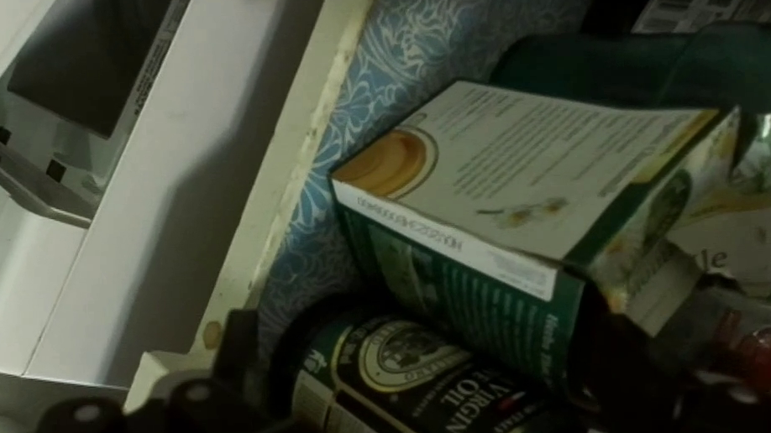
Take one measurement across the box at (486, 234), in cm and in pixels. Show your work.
Actual span ≈ 12.4 cm
Edges: (341, 218), (687, 257)
Span in the image = √((687 − 341)² + (257 − 218)²) = 348 px
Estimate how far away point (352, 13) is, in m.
0.227
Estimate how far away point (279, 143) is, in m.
0.240
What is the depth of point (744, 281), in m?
0.207
